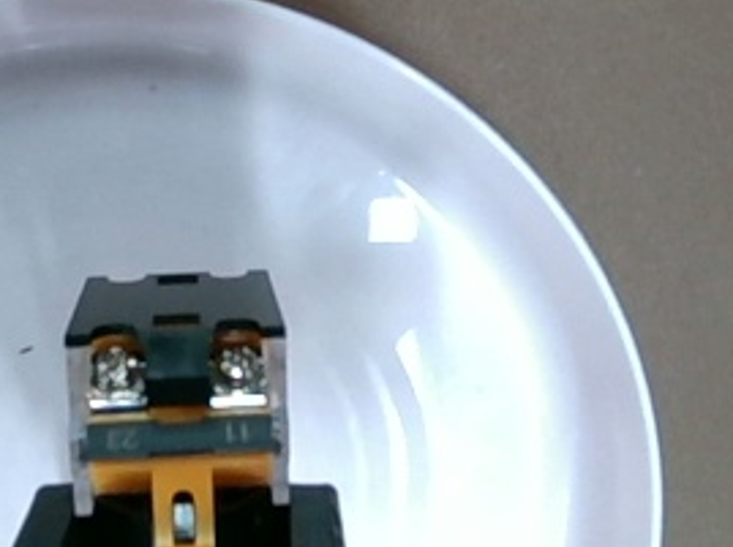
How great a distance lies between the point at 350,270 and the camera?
0.611 feet

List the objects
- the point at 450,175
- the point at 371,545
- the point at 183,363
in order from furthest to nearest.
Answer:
the point at 371,545, the point at 450,175, the point at 183,363

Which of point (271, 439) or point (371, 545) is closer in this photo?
point (271, 439)

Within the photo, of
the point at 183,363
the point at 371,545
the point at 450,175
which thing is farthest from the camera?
the point at 371,545

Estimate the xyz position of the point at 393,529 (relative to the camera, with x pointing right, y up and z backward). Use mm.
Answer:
(4, -46, -199)

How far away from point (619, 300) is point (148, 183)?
8.8 cm

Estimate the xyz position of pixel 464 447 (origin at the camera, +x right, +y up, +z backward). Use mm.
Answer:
(17, -31, -196)

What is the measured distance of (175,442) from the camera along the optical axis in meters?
0.133

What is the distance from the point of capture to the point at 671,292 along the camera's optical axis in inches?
7.90

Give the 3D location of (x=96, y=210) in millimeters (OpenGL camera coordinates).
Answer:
(-47, 11, -180)

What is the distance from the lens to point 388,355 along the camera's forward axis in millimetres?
191

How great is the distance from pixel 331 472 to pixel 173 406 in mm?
67

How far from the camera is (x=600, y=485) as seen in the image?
0.195 m

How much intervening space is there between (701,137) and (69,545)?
0.128 meters

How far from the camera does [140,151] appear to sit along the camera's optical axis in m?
0.177

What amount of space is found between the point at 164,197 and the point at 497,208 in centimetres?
5.7

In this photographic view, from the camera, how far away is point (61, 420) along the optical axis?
188 millimetres

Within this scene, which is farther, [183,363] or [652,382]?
[652,382]

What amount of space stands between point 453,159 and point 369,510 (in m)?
0.067

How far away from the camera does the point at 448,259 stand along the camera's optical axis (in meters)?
0.186

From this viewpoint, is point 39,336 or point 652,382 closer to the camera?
point 39,336

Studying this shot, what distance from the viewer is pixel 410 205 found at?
0.183 metres
